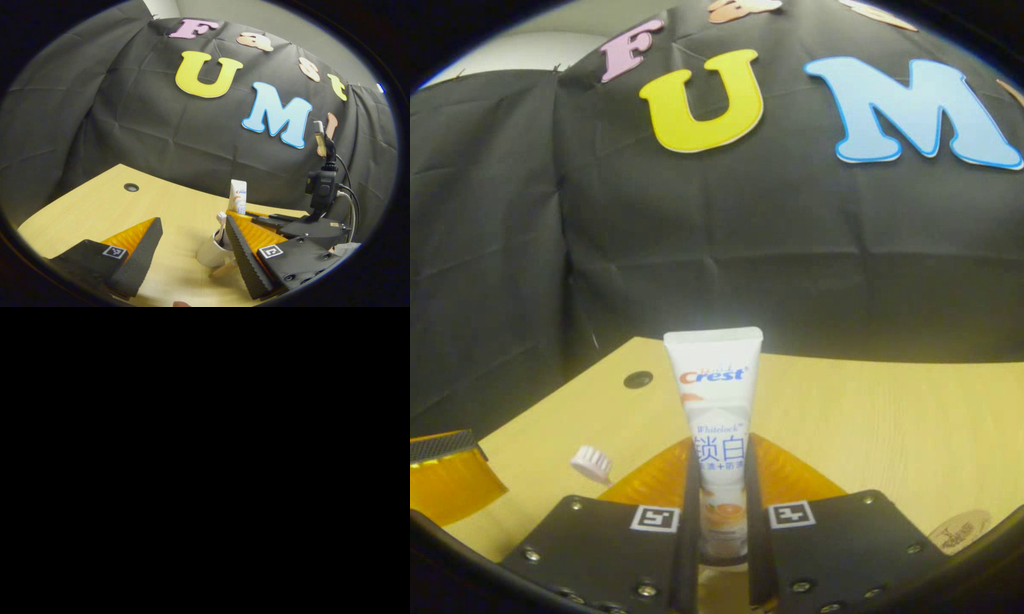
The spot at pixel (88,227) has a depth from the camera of 20.6 cm.
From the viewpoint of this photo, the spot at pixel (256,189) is 73.1 cm away.
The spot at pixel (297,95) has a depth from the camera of 64.0 cm.
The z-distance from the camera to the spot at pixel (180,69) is 59.6 cm.
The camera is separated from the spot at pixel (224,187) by 71.9 cm.
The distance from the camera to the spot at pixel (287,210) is 67.0 cm.
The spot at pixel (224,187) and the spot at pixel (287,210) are 45.9 cm apart.
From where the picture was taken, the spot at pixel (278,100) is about 63.9 cm away.
